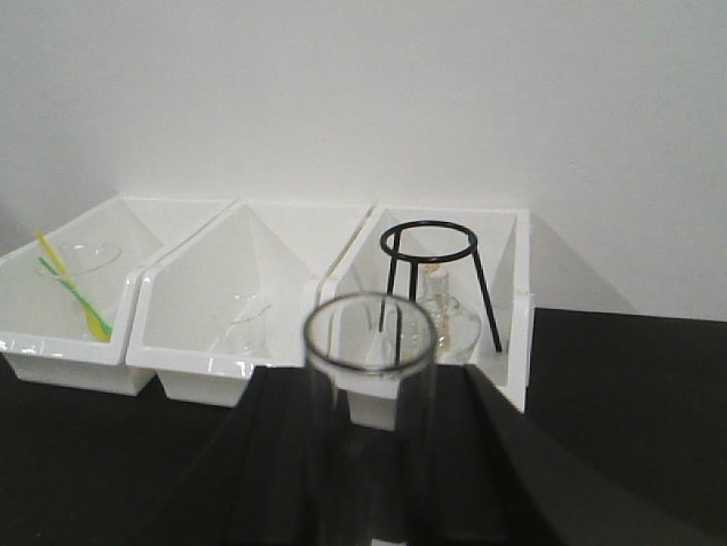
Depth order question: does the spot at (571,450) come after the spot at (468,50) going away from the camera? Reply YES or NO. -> NO.
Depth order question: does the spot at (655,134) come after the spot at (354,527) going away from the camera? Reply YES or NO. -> YES.
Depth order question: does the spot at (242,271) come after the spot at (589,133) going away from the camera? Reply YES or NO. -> YES.
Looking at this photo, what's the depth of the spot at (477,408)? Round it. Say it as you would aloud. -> Ten centimetres.
